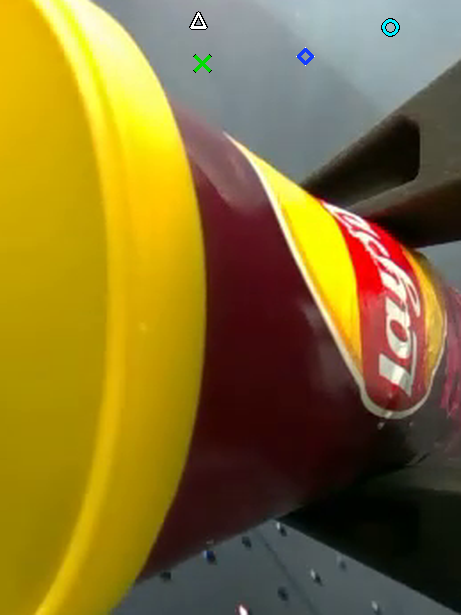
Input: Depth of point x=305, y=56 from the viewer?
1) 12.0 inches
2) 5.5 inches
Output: 1
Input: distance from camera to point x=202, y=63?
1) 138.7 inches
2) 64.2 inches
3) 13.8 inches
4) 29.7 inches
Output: 3
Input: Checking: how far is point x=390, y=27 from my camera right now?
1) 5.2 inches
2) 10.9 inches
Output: 2
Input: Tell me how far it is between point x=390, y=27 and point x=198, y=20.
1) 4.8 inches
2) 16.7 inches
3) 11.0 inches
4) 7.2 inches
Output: 1
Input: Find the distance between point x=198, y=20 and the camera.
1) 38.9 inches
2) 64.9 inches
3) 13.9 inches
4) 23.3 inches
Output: 3
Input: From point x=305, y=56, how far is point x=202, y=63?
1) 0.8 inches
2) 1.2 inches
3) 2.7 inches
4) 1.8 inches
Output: 3
